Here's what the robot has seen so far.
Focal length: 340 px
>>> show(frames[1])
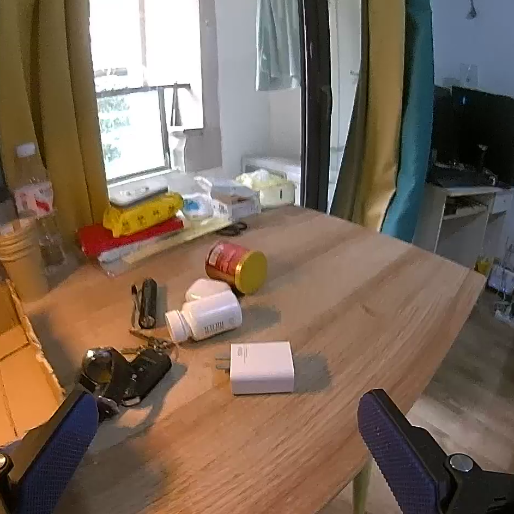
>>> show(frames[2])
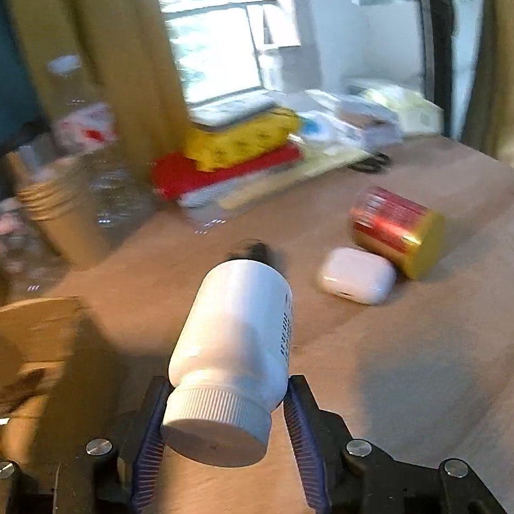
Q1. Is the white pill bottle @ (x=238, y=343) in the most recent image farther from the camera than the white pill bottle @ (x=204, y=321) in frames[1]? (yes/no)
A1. no

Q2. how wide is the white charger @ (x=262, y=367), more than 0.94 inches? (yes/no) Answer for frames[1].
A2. yes

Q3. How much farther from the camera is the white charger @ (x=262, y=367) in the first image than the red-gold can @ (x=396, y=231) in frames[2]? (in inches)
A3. 2.8

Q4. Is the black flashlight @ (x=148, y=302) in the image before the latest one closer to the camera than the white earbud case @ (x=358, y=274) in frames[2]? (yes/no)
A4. no

